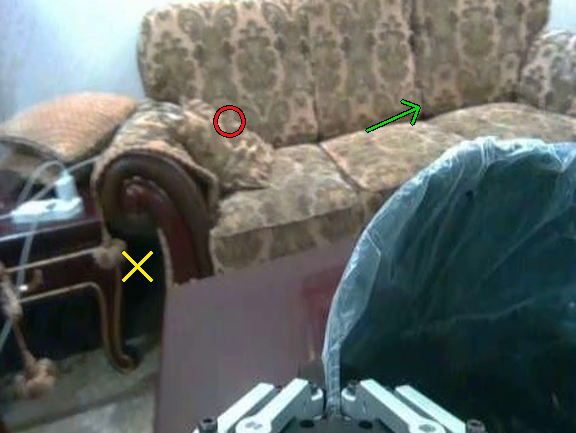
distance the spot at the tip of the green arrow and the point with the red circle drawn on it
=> 0.96 meters
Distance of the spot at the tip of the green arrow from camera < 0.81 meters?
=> No
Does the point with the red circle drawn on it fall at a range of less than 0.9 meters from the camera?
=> No
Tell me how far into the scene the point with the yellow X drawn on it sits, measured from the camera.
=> 1.46 meters
